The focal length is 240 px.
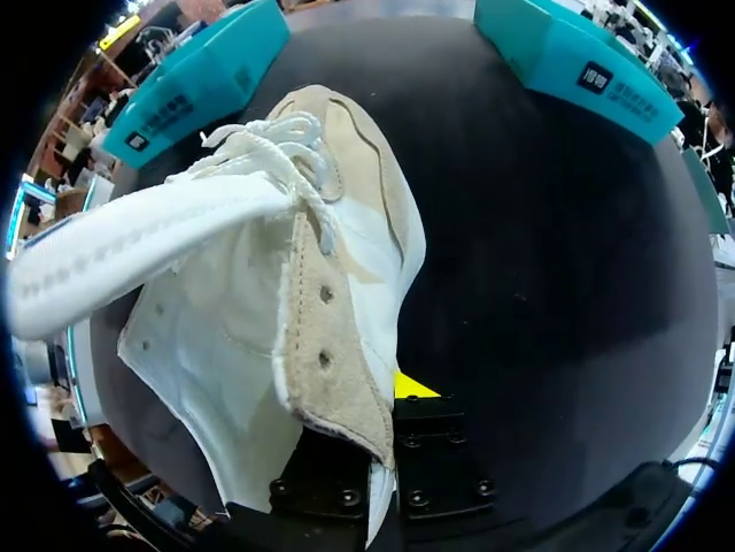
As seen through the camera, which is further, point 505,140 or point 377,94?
point 377,94

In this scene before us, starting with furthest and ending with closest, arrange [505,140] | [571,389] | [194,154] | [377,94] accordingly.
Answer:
[194,154], [377,94], [505,140], [571,389]

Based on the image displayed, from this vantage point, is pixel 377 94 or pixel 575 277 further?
pixel 377 94

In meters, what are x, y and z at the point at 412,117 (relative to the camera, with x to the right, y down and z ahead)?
(0.031, -0.178, 0.217)

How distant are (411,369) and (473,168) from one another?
0.189 meters

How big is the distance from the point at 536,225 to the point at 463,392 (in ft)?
0.531

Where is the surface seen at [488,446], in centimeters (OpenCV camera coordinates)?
(9.2, 14.4, 16.3)

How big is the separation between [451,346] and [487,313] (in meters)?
0.040

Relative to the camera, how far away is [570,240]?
0.597 feet

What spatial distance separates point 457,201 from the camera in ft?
0.649

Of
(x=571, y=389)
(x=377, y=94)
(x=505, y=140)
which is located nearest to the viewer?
(x=571, y=389)

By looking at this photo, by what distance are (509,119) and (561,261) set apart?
0.576 ft

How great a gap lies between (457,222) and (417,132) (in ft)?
0.354

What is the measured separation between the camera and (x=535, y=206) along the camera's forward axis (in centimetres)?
19.0

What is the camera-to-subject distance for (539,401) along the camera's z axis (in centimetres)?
16.4

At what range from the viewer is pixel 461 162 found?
20.3 cm

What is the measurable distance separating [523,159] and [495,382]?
219mm

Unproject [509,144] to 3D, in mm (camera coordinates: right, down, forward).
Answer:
(134, -148, 202)

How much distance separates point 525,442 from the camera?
0.520ft

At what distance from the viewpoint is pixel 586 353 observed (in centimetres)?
16.4

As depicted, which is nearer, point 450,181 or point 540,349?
point 540,349

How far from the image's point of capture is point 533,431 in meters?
0.159

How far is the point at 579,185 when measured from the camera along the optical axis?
0.188 m
